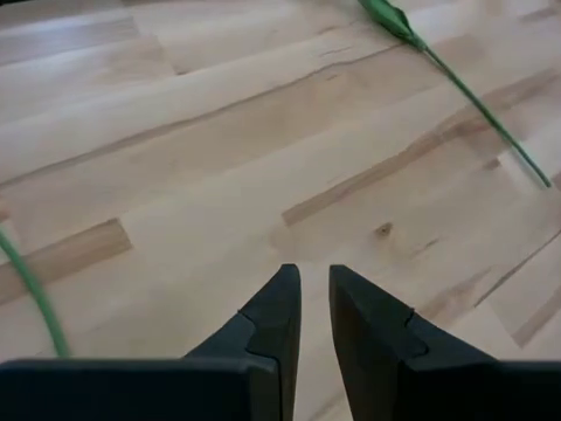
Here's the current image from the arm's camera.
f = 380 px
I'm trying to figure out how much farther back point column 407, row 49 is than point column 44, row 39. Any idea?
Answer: 0.108 m
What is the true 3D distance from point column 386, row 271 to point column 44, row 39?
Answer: 0.295 m
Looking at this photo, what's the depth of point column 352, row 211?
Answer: 0.284 m
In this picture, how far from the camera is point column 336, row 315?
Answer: 0.095 m
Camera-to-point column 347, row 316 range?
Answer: 0.085 m
